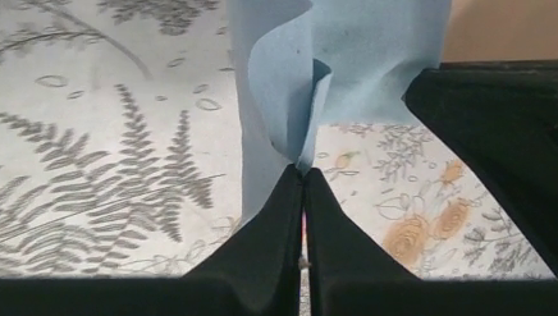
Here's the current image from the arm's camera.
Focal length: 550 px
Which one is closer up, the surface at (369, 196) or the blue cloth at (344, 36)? the blue cloth at (344, 36)
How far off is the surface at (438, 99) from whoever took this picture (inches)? 6.2 in
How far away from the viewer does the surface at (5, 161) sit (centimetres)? 19.2 cm
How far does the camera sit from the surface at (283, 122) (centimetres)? 14.1 cm
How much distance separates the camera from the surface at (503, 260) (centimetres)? 40.8 cm
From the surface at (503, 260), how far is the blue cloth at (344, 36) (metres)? 0.318 m
